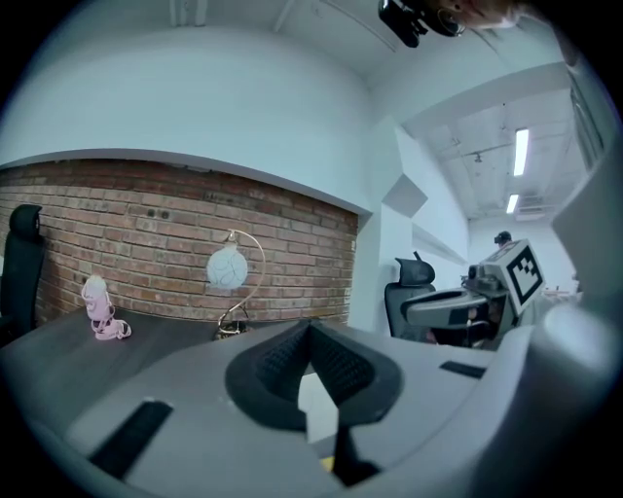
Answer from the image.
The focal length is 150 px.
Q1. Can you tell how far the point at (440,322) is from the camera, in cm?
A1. 12.4

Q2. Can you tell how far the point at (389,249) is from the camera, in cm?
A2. 84.0

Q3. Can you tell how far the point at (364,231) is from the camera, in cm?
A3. 91.4

